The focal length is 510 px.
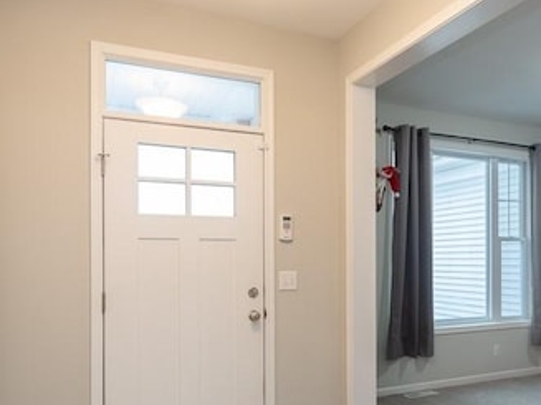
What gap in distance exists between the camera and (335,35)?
3.37m

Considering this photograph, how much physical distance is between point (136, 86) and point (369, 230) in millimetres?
1600

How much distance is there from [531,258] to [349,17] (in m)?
3.53

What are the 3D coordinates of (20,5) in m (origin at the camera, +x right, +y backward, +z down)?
(-1.23, -2.86, -0.97)

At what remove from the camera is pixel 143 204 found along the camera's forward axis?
2988 millimetres

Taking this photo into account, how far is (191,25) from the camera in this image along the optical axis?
10.4 feet

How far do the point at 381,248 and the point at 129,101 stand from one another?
2.52 meters

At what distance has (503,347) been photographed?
4.96m

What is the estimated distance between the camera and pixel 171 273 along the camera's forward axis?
2.99m

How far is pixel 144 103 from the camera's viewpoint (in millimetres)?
3068

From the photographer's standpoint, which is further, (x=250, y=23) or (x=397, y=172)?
(x=397, y=172)

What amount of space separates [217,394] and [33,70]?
6.57 feet

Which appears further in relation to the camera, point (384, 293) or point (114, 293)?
point (384, 293)

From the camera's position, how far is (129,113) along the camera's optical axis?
9.84 feet

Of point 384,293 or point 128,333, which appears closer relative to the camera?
point 128,333

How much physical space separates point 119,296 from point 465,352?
11.5 feet

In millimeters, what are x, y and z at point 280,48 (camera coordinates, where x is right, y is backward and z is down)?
(82, -3318, -956)

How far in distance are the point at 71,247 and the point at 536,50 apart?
3.20 meters

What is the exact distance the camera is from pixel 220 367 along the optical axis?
303 cm

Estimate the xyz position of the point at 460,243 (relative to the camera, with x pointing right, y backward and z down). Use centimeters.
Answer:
(198, -505, 43)

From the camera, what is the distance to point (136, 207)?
2.96 m
